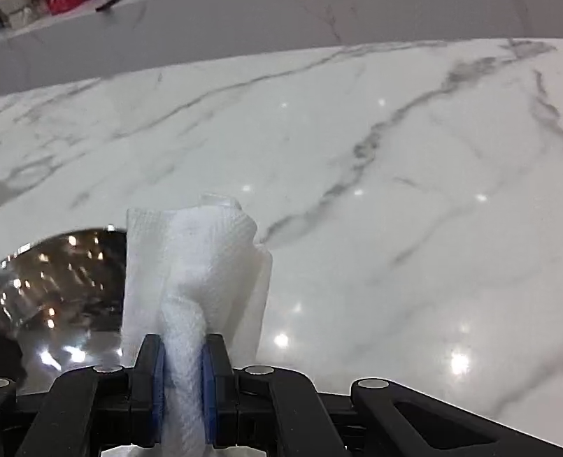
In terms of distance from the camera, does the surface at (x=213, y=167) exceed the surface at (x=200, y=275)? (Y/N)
Y
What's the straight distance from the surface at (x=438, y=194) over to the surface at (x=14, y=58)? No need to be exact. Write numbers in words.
seventy-nine inches
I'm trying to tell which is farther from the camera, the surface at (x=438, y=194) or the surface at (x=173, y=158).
the surface at (x=173, y=158)
